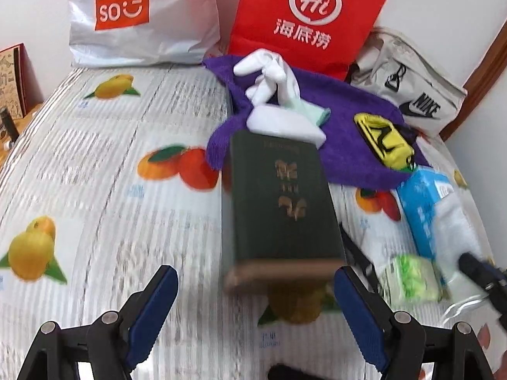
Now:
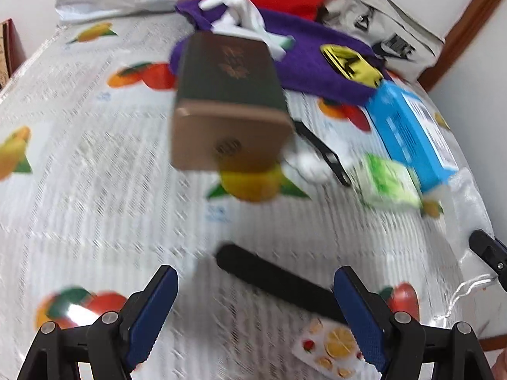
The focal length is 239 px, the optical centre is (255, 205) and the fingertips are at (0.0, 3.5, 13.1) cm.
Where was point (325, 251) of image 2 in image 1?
[356, 356]
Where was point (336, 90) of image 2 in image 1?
[374, 181]
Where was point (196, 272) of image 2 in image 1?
out of view
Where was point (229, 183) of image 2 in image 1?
[278, 305]
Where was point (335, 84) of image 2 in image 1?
[374, 176]
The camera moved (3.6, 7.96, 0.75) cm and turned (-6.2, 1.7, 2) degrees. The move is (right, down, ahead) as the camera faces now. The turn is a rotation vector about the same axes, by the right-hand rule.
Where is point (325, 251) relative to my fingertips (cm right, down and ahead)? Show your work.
In image 1: (356, 356)
Lens distortion: too large to triangulate
Depth ~ 18.3 cm
Right of the camera ~ 5.6 cm
Down from the camera ~ 3.7 cm
Offset = (right, down, depth) - fingertips = (5.6, 3.7, 18.3) - (0.0, 3.5, 13.1) = (5.6, 0.2, 5.2) cm
If I closed now, would that point be between the fingertips? no
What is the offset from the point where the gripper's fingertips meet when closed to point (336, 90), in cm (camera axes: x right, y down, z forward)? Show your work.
In image 1: (374, 181)
Lens distortion: too large to triangulate
Depth ~ 26.2 cm
Right of the camera ~ 10.2 cm
Down from the camera ~ -14.5 cm
Offset = (right, down, depth) - fingertips = (10.2, -14.5, 26.2) - (0.0, 3.5, 13.1) = (10.2, -18.0, 13.1) cm
If I closed now, would that point be between the fingertips? no
